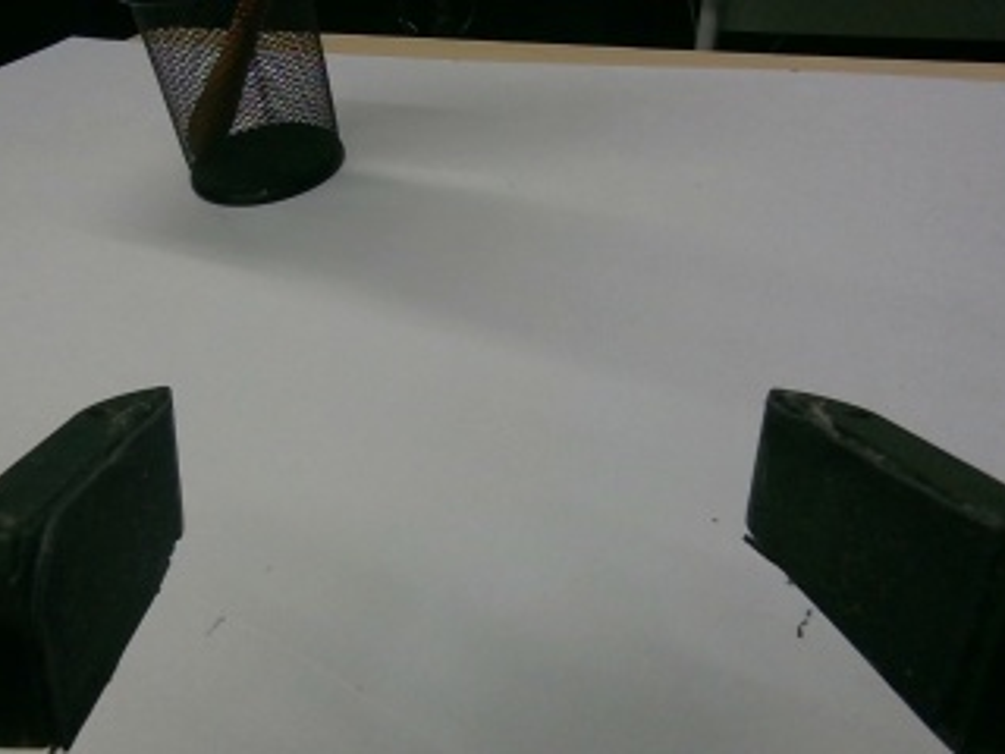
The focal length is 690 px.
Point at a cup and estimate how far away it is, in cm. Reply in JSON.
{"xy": [240, 108], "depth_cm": 30.6}
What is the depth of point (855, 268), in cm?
24.1
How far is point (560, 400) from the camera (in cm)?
21.4
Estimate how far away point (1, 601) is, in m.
0.060
